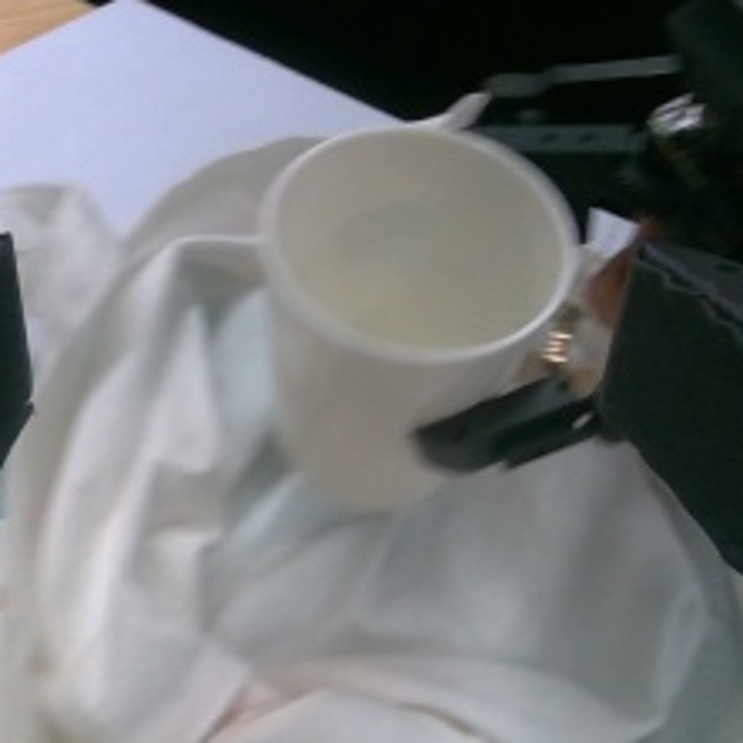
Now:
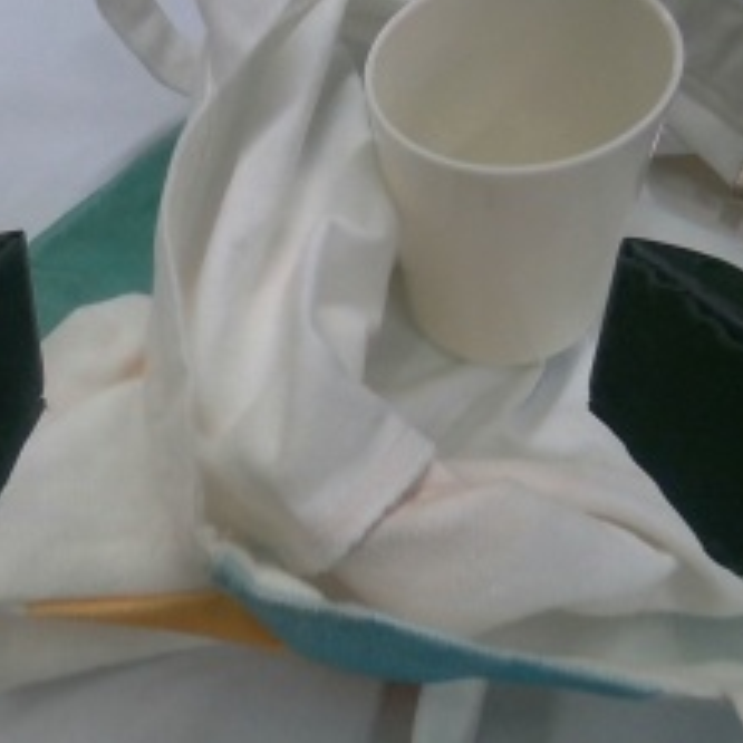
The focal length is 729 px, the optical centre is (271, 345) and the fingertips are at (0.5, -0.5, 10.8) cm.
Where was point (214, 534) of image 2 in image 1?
out of view
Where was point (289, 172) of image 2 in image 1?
[132, 411]
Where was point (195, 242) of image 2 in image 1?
[45, 487]
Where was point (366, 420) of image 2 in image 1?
[180, 659]
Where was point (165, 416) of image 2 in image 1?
[15, 658]
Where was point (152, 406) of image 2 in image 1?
[8, 644]
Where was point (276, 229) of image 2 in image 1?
[121, 463]
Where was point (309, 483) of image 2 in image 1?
[130, 724]
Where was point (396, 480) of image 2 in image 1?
[208, 712]
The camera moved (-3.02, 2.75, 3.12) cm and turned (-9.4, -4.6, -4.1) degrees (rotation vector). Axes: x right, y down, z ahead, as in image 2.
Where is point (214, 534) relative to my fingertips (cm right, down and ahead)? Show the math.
Match in image 1: out of view, so can't triangulate
Depth by eye ≈ 14.8 cm
Right of the camera = (x − centre x) × depth / focal length = (214 − 271) × 14.8 / 729 = -1.2 cm
Down from the camera = (y − centre y) × depth / focal length = (534 − 345) × 14.8 / 729 = 3.8 cm
From the fingertips = (right, down, depth) − fingertips = (-1.2, 3.8, 14.8) − (0.5, -0.5, 10.8) = (-1.7, 4.3, 4.0) cm
Between the fingers? no
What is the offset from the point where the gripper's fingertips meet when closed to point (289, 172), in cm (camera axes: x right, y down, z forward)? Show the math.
Match in image 1: (132, 411)
Lens distortion: small
Corrected for the turn = (132, 411) rotated by (9.4, 4.6, 4.1) degrees = (192, 283)
Parallax in y = 283 − 172 = 111 px
Pixels from centre = 283 − 345 = -62 px
Depth = (focal length × move down − pixels from centre × move ahead) / parallax = (729 × 2.75 − (-62) × 3.12) / 111 = (2004.75 − (-193.44)) / 111 = 2198.19 / 111 = 19.8 cm
Right of the camera = (x − centre x) × depth / focal length = (289 − 271) × 19.8 / 729 = 0.5 cm
Down from the camera = (y − centre y) × depth / focal length = (172 − 345) × 19.8 / 729 = -4.7 cm
From the fingertips = (right, down, depth) − fingertips = (0.5, -4.7, 19.8) − (0.5, -0.5, 10.8) = (0.0, -4.2, 9.0) cm
Between the fingers? no
